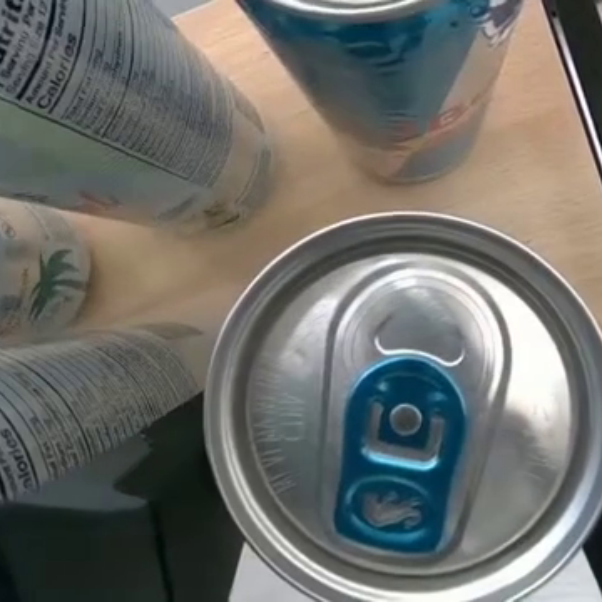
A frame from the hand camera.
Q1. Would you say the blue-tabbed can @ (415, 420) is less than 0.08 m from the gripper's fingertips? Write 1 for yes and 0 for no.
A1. 1

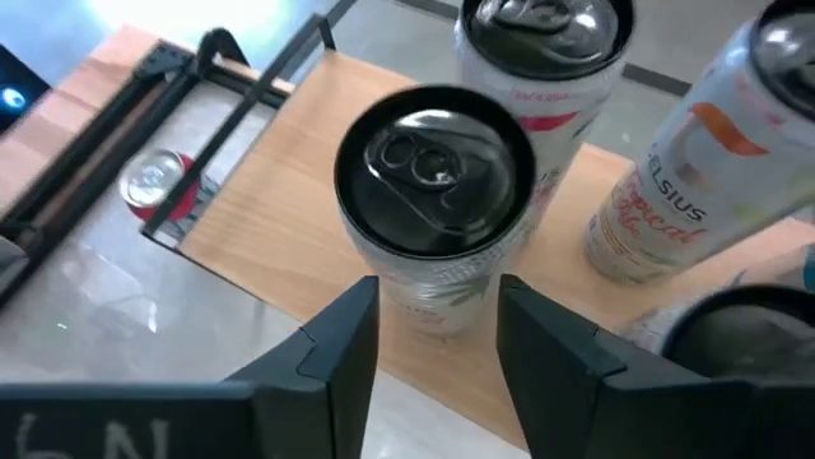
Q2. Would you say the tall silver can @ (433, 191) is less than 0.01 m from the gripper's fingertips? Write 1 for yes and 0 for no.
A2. 0

